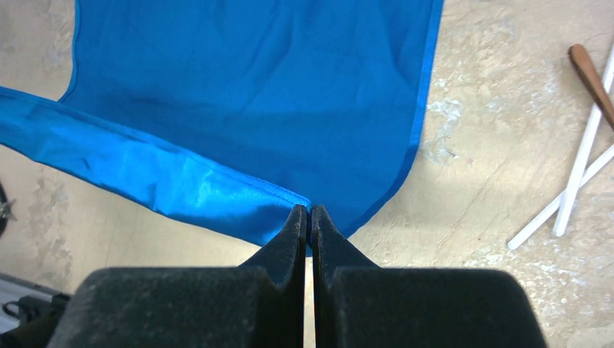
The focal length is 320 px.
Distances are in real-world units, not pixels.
| measured distance point x=313, y=89 to point x=66, y=243 | 0.446 meters |
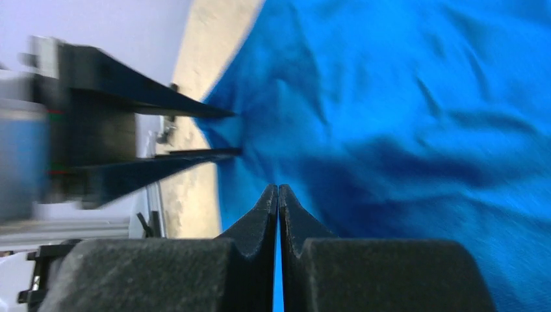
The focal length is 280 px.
| measured distance point x=162, y=286 to point x=89, y=266 | 0.009 meters |
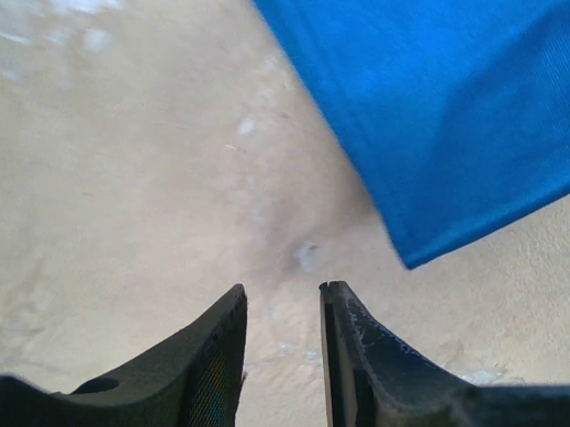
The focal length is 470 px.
| measured distance point x=350, y=215 to point x=246, y=88 | 0.055 meters |
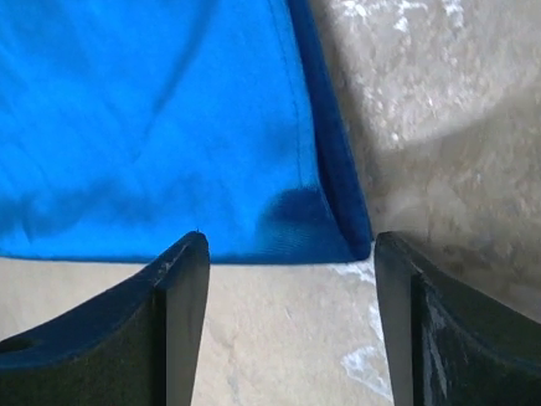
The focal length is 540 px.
| measured distance point x=113, y=41 to point x=304, y=250 | 0.108 meters |
